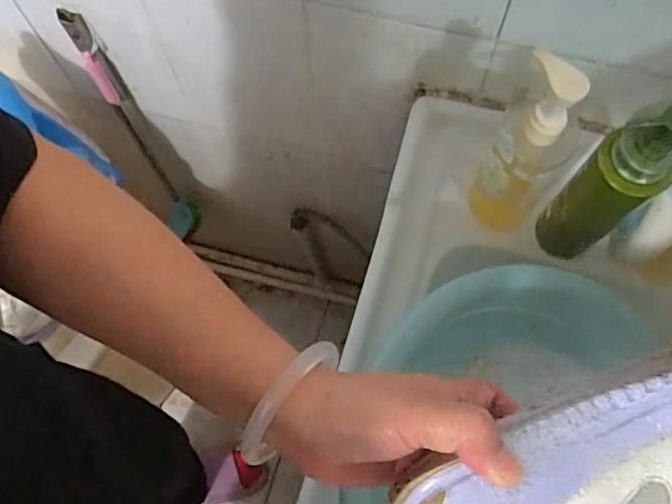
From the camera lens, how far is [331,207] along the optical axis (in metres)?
0.985

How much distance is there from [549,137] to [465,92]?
7.46 inches

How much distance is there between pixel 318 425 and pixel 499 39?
0.433 meters

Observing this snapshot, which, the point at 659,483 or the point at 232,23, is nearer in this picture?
the point at 659,483

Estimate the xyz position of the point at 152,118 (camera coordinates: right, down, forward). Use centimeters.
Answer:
(-29.0, -21.2, 89.8)

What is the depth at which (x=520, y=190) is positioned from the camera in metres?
0.514

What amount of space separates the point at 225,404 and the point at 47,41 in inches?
28.34

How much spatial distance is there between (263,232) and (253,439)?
855 mm

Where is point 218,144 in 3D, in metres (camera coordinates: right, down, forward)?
(-0.190, -0.174, 0.918)

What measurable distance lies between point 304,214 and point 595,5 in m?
0.635

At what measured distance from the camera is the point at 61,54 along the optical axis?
81.3 cm

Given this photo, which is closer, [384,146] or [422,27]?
[422,27]

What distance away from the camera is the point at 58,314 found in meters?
0.336

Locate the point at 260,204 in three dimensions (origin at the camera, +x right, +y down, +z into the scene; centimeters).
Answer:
(-14.1, -9.0, 106.0)

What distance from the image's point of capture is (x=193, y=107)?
840 millimetres

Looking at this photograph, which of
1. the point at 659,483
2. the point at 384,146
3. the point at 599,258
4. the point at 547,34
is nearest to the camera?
the point at 659,483

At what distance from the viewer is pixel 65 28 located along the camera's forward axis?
2.415 ft

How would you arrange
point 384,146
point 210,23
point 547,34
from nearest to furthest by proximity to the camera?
point 547,34 < point 210,23 < point 384,146

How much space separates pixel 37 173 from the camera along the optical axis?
0.310 metres

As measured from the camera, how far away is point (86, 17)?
71.5 cm

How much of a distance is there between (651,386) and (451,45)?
0.413 metres

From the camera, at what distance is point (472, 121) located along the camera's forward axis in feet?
2.045

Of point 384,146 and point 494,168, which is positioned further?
point 384,146
